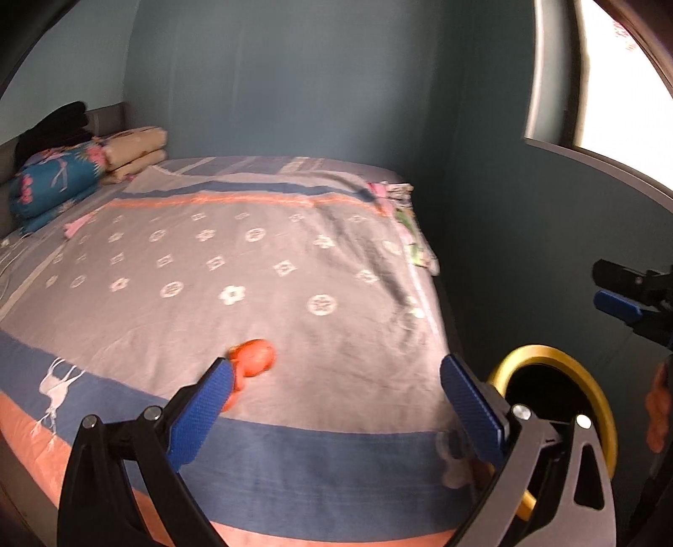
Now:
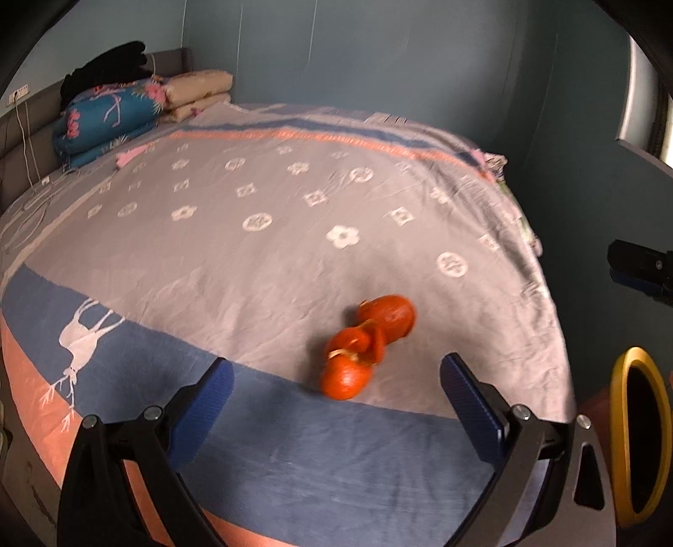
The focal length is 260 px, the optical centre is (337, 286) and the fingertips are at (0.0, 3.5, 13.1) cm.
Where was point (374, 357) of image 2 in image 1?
[237, 387]
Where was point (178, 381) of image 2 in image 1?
[120, 411]
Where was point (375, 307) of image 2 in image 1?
[238, 350]
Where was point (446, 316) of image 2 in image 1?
[308, 350]
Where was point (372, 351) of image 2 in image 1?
[236, 382]
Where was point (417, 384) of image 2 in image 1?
[274, 404]
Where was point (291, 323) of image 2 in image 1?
[188, 366]
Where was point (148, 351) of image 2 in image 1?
[101, 392]
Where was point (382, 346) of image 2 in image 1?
[243, 379]
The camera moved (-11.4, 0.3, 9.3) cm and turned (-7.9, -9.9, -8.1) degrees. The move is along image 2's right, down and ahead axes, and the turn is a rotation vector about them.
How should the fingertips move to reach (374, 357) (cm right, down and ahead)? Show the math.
Match in image 1: (237, 387)
Lens distortion: too large to triangulate
Estimated depth ≈ 21.1 cm
Right of the camera ≈ 3.2 cm
Down from the camera ≈ 6.0 cm
From the fingertips = (right, down, depth) − fingertips = (3.2, 6.0, 21.1) − (0.0, 3.5, 13.1) = (3.2, 2.5, 8.0) cm
Between the fingers? no
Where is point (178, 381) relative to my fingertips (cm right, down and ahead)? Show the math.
Match in image 1: (120, 411)
Lens distortion: too large to triangulate
Estimated depth ≈ 19.2 cm
Right of the camera ≈ -14.5 cm
Down from the camera ≈ 8.7 cm
From the fingertips = (right, down, depth) − fingertips = (-14.5, 8.7, 19.2) − (0.0, 3.5, 13.1) = (-14.5, 5.2, 6.1) cm
Between the fingers? no
